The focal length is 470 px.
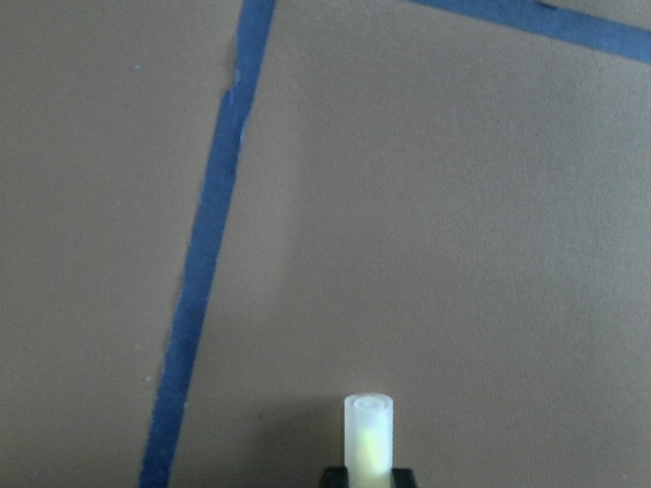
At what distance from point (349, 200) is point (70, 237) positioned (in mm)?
91

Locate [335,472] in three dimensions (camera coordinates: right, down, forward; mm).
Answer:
(3, 69, 142)

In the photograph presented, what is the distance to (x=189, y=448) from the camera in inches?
6.21

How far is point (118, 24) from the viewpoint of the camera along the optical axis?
14.8 cm

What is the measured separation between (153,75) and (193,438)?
0.120 m

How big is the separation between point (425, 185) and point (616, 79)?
2.84 inches

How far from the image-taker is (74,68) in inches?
5.86

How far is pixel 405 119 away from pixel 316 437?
4.33 inches

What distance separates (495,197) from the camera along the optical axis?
6.13 inches

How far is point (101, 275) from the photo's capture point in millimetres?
153

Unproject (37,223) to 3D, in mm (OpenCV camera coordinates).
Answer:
(-94, -6, 152)

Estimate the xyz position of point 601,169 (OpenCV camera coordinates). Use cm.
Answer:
(9.2, -2.4, 15.6)

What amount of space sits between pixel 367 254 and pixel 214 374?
0.065 meters

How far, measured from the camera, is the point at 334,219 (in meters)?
0.155

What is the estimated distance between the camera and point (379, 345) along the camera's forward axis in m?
0.158

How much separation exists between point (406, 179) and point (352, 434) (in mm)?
83

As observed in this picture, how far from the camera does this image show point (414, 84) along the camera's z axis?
152 millimetres

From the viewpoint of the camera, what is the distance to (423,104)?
15.3cm
